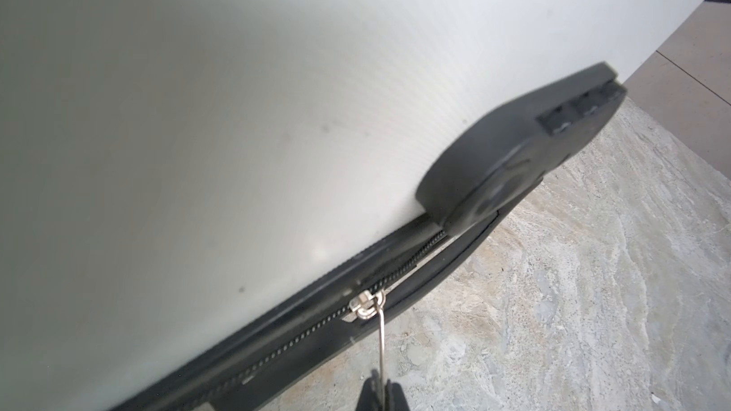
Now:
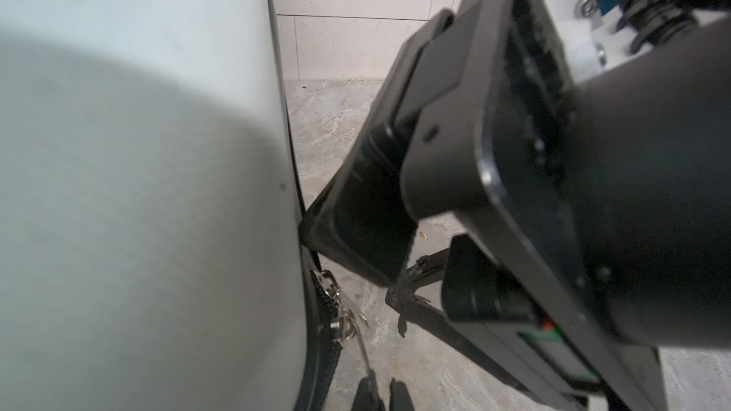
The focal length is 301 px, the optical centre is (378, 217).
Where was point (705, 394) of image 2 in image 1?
[625, 175]
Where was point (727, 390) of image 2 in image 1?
[634, 171]
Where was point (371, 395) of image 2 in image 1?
on the gripper
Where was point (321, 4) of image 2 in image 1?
out of view
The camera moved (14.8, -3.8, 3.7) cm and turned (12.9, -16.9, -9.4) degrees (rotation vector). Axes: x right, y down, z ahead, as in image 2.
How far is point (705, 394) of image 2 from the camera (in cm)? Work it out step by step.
Match in image 1: (625, 175)
Lens distortion: small, but non-square pixels can throw off triangulation
Depth by eye ≈ 21.2 cm
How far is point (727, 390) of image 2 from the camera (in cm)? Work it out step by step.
Match in image 1: (634, 171)
Lens distortion: small, but non-square pixels can throw off triangulation
Depth by eye ≈ 21.5 cm
